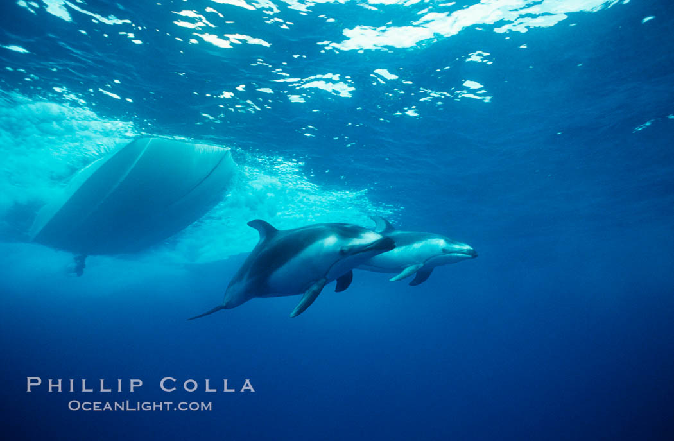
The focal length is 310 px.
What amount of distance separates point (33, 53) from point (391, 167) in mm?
12563

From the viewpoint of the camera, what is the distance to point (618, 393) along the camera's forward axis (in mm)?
26453

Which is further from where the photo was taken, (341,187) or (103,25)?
(341,187)

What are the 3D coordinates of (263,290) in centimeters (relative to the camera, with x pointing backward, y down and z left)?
(-303, 68, 72)

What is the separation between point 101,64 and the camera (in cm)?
849

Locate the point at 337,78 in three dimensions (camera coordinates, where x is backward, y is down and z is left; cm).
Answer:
(-902, -413, -3)

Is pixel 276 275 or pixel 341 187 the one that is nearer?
pixel 276 275

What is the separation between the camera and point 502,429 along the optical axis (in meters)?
22.6

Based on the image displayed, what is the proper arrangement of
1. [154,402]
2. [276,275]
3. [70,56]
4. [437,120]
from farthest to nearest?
[154,402] > [437,120] > [70,56] > [276,275]

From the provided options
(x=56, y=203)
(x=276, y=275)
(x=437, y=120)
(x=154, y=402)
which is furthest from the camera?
(x=154, y=402)

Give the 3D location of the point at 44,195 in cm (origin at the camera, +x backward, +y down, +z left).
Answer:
(-1831, -148, 1727)

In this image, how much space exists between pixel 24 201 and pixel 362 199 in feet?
70.4

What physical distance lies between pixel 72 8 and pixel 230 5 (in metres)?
3.43

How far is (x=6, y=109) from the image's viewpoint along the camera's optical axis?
11.1 metres

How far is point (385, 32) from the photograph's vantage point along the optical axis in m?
7.50

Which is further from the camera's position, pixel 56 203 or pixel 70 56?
pixel 56 203

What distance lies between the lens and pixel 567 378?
34.9 meters

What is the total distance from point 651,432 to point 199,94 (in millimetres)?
29245

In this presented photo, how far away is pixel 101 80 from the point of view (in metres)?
9.19

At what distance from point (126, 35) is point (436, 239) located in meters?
8.60

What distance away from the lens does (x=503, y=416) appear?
26031 millimetres

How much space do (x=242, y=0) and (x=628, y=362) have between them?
57.8 meters

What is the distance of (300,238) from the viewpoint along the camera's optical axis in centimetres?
300
